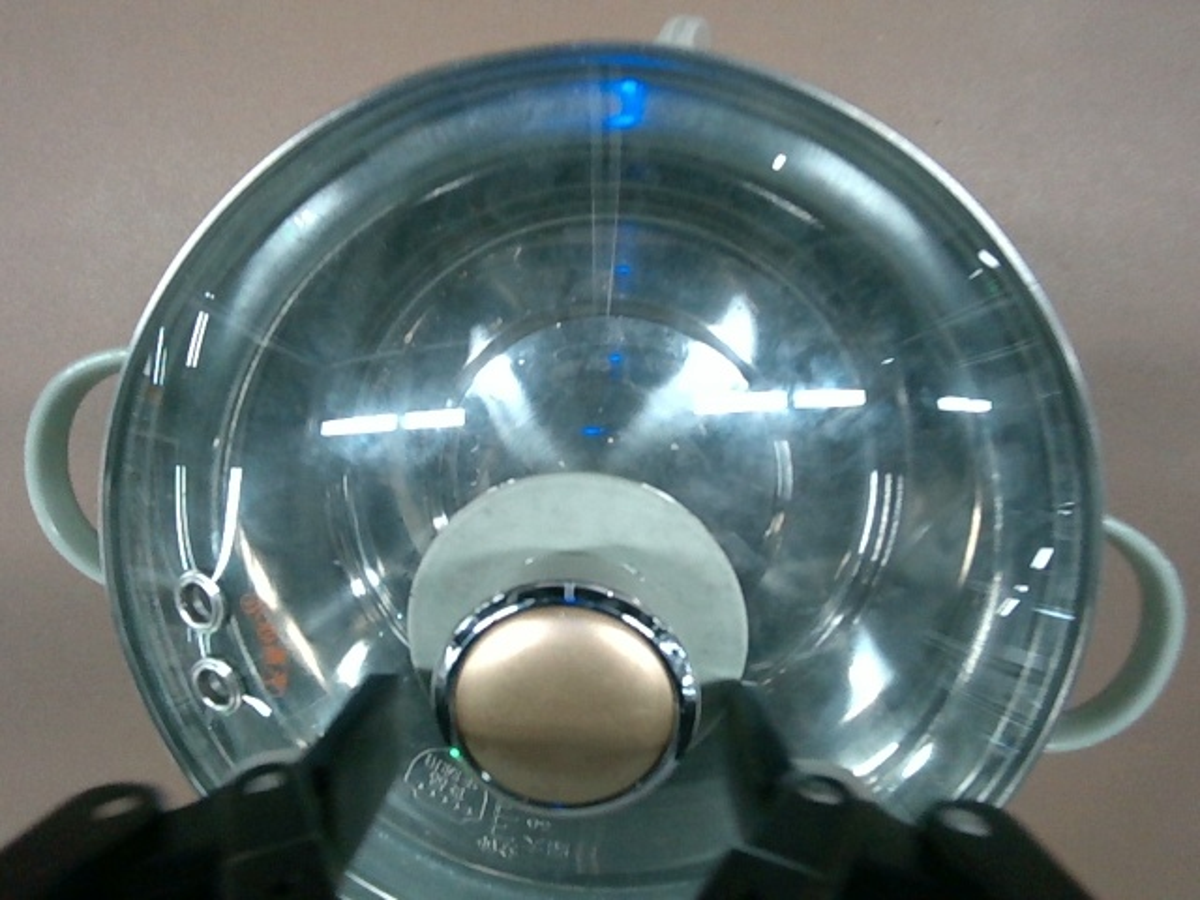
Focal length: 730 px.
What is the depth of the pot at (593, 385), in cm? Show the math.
True size: about 23.3 cm
Edge pixels: (151, 716), (1032, 275)
Size in pixels = sqrt((1032 - 151)^2 + (716 - 275)^2) = 985 px
Depth = focal length * true size / size in pixels = 730 * 23.3 / 985 = 17.3 cm
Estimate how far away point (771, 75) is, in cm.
14.7
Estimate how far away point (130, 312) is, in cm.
30.1
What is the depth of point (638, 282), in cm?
17.8
